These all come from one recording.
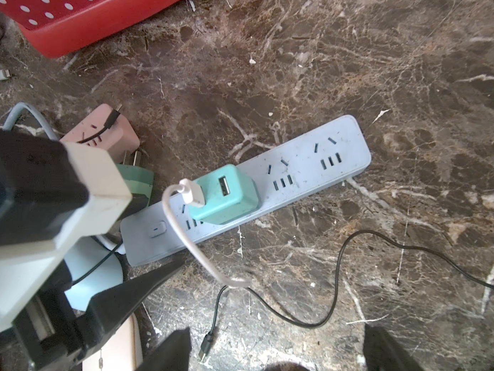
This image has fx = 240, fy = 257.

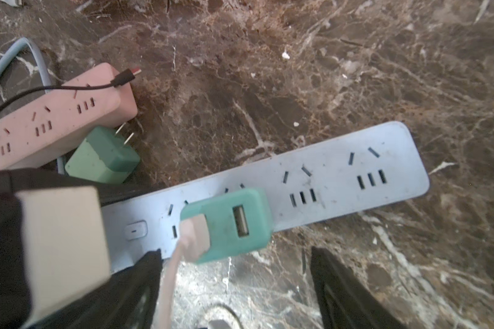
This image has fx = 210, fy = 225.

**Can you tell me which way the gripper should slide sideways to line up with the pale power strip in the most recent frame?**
left

